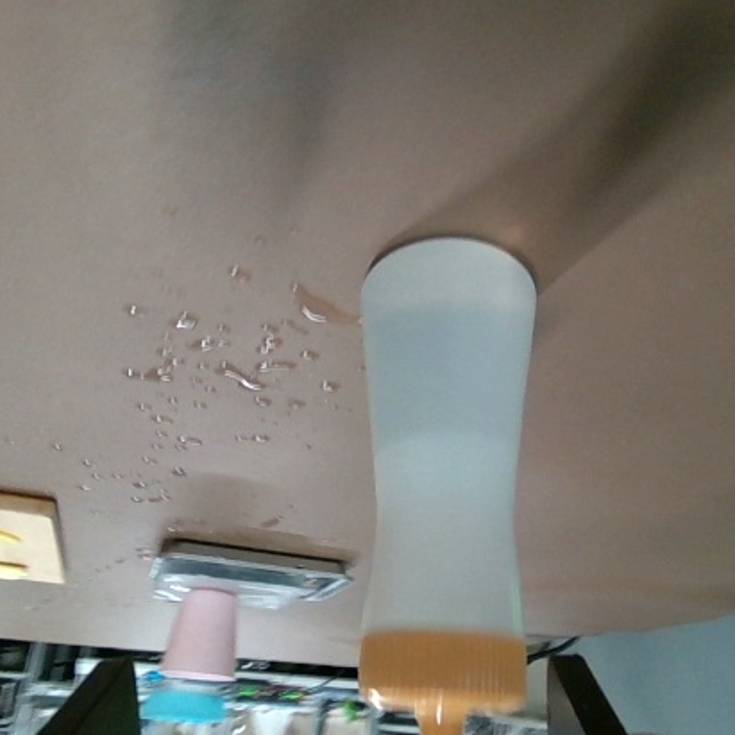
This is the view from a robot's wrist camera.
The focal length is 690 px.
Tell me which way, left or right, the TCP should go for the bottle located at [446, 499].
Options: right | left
right
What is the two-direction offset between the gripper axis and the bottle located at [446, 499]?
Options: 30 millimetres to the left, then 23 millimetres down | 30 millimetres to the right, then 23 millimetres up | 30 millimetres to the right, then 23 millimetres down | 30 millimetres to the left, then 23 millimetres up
30 millimetres to the right, then 23 millimetres up
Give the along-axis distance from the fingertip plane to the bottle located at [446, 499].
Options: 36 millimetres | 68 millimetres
68 millimetres
